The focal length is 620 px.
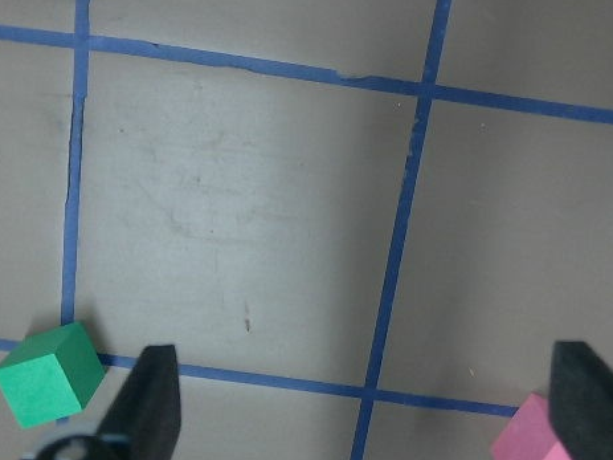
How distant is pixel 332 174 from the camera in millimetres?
443

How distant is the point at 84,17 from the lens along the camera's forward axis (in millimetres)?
416

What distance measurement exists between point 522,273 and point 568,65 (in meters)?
0.15

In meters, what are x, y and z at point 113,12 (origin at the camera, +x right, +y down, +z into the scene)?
(-0.130, -0.147, 0.415)

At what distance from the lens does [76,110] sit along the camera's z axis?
43.4 centimetres

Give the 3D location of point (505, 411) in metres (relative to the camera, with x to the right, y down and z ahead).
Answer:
(0.158, 0.144, 0.494)

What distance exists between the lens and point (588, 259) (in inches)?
17.99

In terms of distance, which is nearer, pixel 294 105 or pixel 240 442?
pixel 294 105

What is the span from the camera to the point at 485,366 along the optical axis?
48.4cm

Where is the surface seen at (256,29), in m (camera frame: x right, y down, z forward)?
(-0.034, -0.136, 0.416)

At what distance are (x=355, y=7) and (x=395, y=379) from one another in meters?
0.28

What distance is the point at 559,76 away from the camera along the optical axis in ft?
1.38

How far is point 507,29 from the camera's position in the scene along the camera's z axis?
1.351 ft

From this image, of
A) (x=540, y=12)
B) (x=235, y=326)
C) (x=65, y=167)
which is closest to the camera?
(x=540, y=12)

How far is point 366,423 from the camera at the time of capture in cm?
50.0

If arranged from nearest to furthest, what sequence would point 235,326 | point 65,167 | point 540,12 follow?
point 540,12 < point 65,167 < point 235,326

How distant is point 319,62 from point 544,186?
184 millimetres

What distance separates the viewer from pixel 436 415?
1.629 ft

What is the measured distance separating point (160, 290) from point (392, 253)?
176 mm

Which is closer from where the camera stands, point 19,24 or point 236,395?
point 19,24

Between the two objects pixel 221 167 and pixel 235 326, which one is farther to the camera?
pixel 235 326

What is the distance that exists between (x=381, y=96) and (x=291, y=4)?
87 millimetres

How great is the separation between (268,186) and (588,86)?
234mm
